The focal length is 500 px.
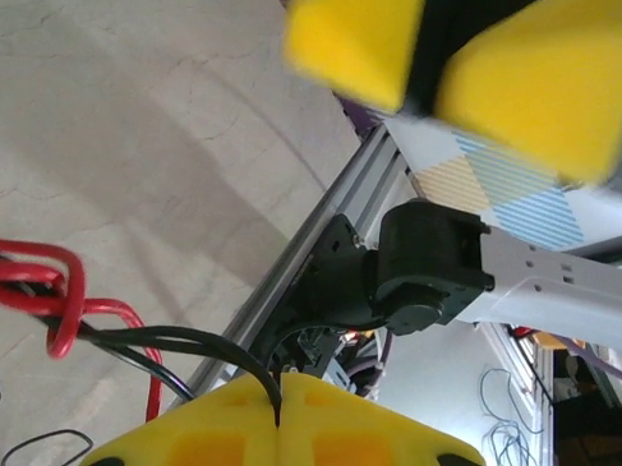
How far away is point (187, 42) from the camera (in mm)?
416

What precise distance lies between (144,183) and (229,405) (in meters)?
0.29

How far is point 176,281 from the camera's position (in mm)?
342

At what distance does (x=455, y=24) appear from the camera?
0.17 metres

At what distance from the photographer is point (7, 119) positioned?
0.28 meters

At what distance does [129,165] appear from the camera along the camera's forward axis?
1.099 ft

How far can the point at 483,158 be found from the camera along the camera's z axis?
2.192ft

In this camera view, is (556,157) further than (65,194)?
No

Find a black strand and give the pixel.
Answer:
(236, 353)

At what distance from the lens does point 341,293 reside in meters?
0.41

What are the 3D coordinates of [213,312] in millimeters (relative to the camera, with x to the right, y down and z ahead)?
(-71, 57, 362)

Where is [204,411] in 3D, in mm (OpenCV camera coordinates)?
(-16, 27, 76)

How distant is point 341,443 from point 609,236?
0.70 m

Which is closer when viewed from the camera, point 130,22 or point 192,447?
point 192,447

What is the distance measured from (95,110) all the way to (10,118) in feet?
0.19

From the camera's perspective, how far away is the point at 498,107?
0.334ft

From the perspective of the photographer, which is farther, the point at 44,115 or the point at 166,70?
the point at 166,70

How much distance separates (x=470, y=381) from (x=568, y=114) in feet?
2.05
